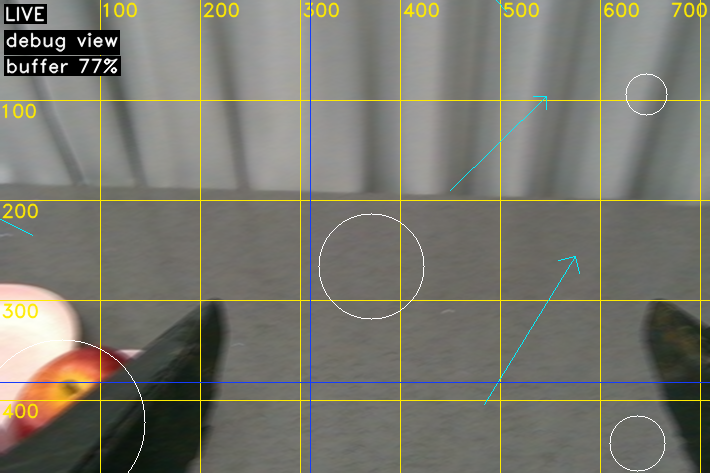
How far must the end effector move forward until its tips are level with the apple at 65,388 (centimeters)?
approximately 12.9 cm
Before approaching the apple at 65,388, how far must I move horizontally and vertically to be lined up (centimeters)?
19.9 cm to the left, 18.1 cm down
